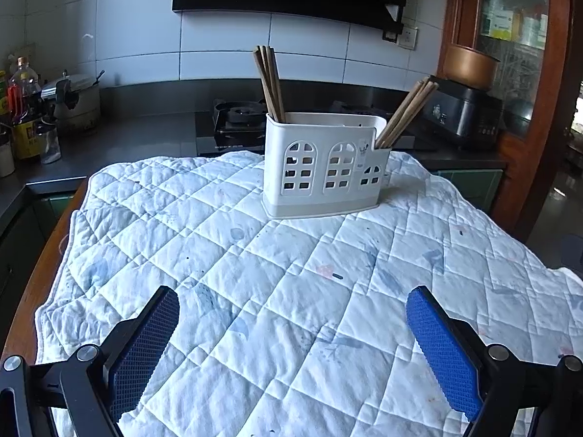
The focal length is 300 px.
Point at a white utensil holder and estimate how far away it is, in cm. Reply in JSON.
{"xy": [323, 164], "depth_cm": 41.8}
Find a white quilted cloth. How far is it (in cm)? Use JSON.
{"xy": [293, 398], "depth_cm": 21.3}
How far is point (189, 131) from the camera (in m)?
0.832
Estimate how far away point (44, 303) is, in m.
0.242
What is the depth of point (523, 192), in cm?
94.3
